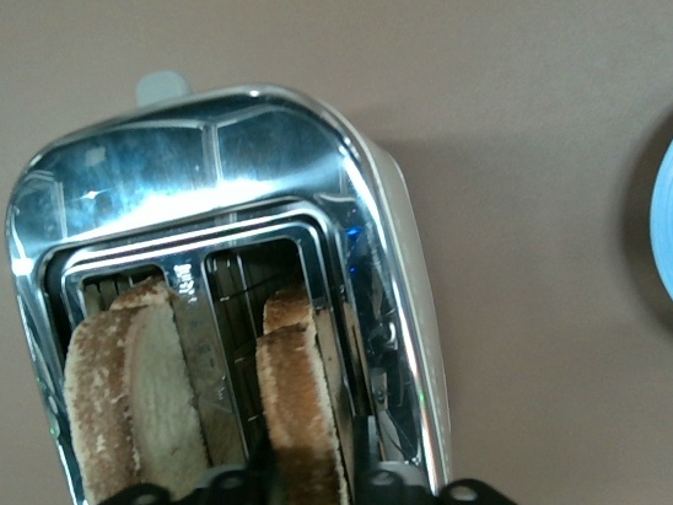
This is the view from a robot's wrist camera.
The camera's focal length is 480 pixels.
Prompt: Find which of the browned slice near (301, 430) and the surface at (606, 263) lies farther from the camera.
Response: surface at (606, 263)

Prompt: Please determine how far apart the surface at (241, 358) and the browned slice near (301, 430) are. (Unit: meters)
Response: 0.056

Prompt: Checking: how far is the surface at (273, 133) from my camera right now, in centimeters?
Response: 16.0

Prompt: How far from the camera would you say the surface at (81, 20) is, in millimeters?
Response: 366

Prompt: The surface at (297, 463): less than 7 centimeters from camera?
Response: no

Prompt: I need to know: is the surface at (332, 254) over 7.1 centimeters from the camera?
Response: yes

